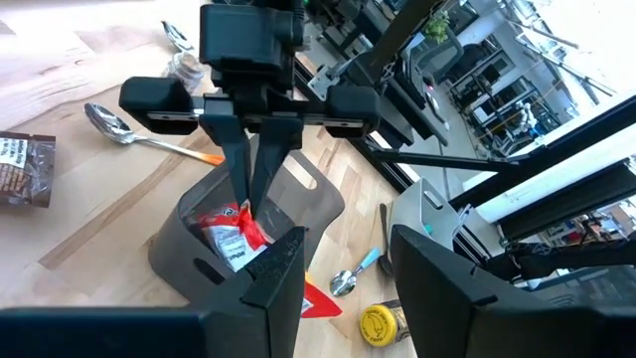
Tell me how much farther the gripper must advance to line up with the grey bin at 186,264. [cm] Number only.
=> 11.9
Does the grey bin at 186,264 appear on the left or right relative to the tool tip?
=> left
Homework: in the wrist camera image, how far above or below the gripper axis is the grey bin at 186,264? [cm]
=> down 9.2
